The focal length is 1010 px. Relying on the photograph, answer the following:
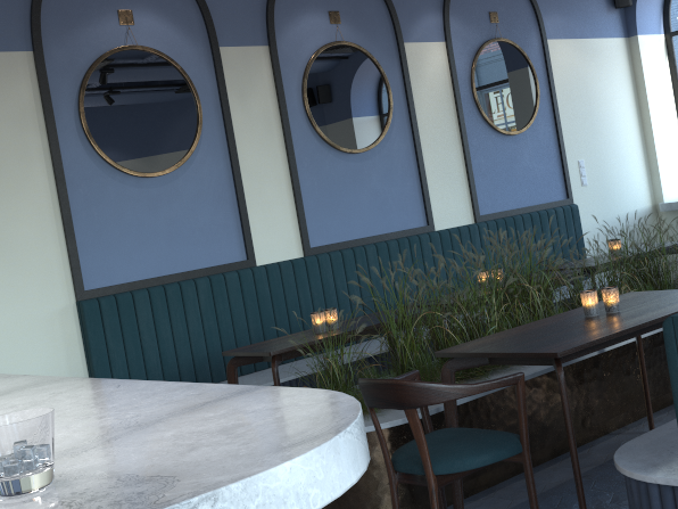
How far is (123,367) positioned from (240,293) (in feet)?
3.14

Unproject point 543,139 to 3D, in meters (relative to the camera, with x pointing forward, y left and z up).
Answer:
(8.98, -1.84, 1.04)

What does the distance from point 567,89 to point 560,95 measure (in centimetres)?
12

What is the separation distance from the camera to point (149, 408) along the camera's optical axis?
198 cm

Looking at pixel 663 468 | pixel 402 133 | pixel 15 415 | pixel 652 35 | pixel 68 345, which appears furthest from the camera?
pixel 652 35

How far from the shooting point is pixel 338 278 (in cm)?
736

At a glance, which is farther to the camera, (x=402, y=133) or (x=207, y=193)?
(x=402, y=133)

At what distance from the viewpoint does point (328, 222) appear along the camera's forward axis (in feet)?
24.4

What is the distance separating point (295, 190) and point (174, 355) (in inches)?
59.3

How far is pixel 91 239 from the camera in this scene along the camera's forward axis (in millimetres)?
6324

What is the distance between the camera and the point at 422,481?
148 inches

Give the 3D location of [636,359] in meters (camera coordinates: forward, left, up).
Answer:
(5.57, -1.67, -0.59)

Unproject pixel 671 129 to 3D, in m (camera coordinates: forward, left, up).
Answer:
(10.06, -3.39, 1.27)

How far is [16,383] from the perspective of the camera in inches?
111

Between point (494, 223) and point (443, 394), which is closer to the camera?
point (443, 394)

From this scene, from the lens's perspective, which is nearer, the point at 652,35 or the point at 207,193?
the point at 207,193

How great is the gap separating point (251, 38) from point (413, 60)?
1.53 m

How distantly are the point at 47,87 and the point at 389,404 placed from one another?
3.53 m

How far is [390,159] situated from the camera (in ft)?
25.8

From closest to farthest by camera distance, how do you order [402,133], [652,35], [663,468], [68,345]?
[663,468] < [68,345] < [402,133] < [652,35]

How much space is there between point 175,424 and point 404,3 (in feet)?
22.2

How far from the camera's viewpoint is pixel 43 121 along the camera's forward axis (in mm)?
6193

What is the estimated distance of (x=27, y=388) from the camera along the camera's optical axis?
8.67 feet
